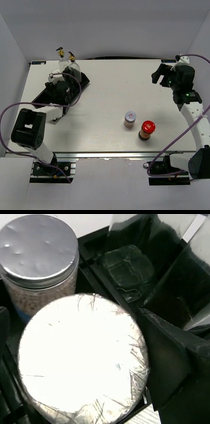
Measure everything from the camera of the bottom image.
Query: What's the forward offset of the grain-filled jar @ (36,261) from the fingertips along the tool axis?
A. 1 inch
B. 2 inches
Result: A.
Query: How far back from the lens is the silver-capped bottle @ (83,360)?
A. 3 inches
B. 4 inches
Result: B.
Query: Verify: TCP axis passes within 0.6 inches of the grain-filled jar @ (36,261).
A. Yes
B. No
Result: B.
